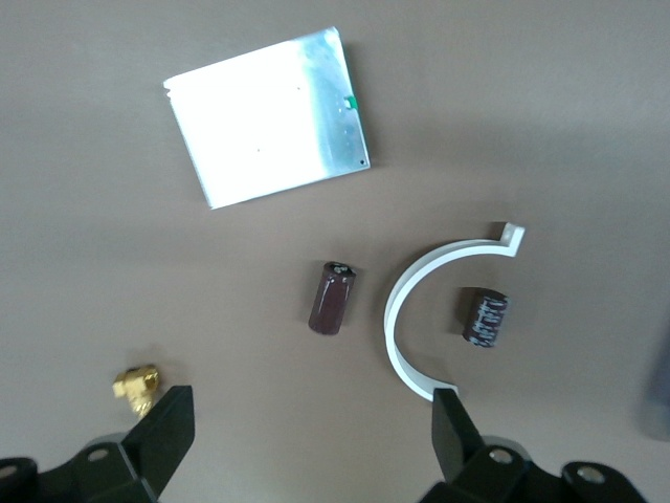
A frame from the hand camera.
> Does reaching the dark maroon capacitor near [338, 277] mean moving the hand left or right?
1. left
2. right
2.
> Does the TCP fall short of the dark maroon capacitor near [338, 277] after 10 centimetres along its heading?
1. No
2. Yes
2.
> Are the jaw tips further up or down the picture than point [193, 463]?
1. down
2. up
2.
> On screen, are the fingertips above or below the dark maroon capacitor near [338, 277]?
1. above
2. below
2.
